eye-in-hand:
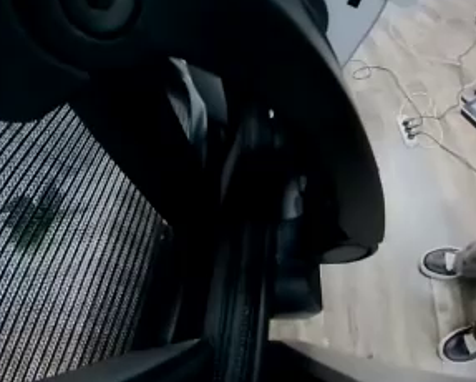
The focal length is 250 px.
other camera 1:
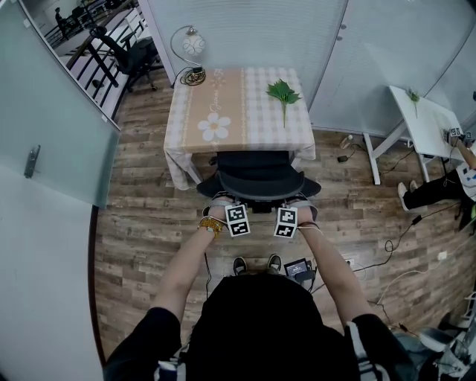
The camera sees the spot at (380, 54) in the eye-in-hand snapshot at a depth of 137 cm.
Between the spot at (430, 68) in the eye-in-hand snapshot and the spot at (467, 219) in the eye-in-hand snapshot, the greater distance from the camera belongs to the spot at (430, 68) in the eye-in-hand snapshot.
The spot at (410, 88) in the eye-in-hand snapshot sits 114 cm from the camera.
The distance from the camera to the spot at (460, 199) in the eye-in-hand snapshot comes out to 77 cm.
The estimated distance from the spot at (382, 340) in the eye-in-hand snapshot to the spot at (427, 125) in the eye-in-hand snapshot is 95 cm.
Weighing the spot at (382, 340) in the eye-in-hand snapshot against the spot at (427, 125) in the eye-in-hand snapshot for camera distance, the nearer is the spot at (382, 340) in the eye-in-hand snapshot.
